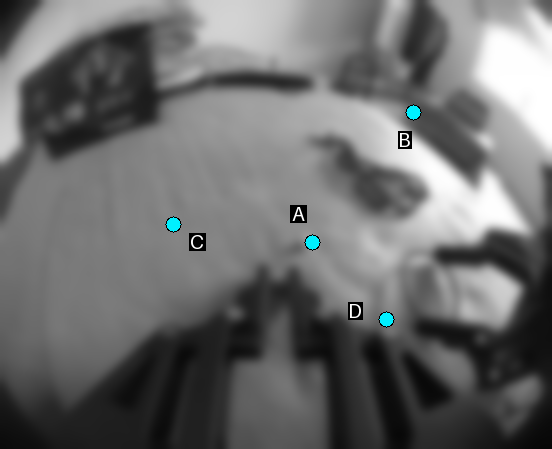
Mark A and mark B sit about 167.8 centimetres from each other.
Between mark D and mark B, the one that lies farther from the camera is mark B.
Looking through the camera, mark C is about 14.0 centimetres away.
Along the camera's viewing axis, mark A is 14.8 centimetres out.
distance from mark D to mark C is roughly 16.2 centimetres
